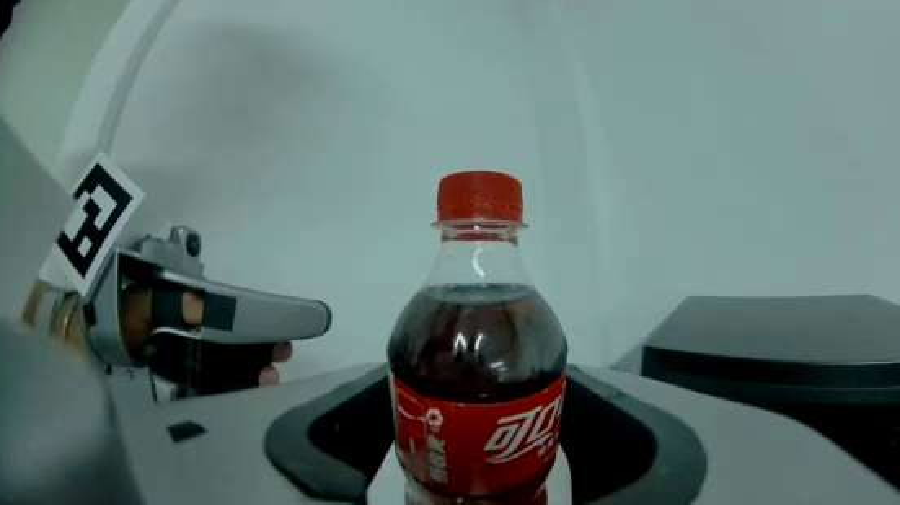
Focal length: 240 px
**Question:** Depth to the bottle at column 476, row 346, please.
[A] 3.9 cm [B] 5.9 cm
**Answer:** [B] 5.9 cm

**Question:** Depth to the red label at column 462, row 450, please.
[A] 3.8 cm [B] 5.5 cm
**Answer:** [B] 5.5 cm

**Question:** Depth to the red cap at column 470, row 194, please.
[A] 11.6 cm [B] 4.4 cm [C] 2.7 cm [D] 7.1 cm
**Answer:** [D] 7.1 cm

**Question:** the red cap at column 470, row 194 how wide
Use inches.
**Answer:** 0.6 in

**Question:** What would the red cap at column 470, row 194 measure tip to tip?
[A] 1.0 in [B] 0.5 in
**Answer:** [A] 1.0 in

